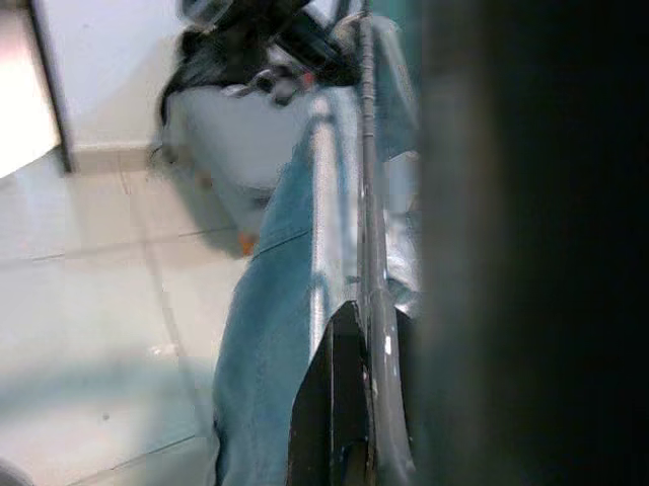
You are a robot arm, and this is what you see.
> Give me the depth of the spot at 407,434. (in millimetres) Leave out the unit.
62
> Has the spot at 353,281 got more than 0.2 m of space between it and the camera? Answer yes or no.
No.
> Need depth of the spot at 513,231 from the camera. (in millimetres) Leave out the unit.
82
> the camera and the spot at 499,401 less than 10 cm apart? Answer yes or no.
Yes.
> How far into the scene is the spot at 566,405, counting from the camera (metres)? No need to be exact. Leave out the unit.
0.07
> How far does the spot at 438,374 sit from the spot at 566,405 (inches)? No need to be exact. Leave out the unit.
1
